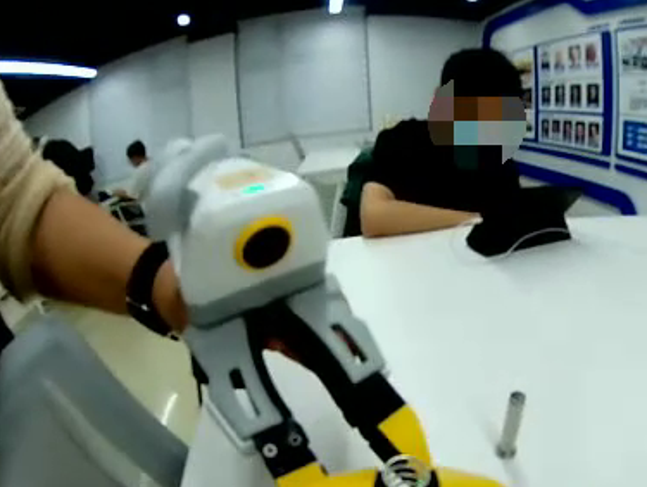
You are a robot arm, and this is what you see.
What is the distance between the camera and the spot at pixel column 580, row 175, in centimetres? Just the number.
Answer: 253.6
Which lies at a shorter distance from the camera: the spot at pixel column 295, row 14 or the spot at pixel column 178, row 451?
Answer: spot at pixel column 178, row 451
What is the distance between the camera and the spot at pixel column 251, row 271, in centimetres? Just the number.
Answer: 15.7
how far apart the spot at pixel column 580, row 175 and the spot at pixel column 295, row 14
I need it in centimetres. Just the number.
Answer: 391.3
Depth order question: does the spot at pixel column 218, row 63 come after the spot at pixel column 585, row 360 going away from the camera? Reply YES or NO.
Answer: YES.
What's the distance to the spot at pixel column 256, row 275 from the camera position, in centimetres? Just the number.
Answer: 16.1
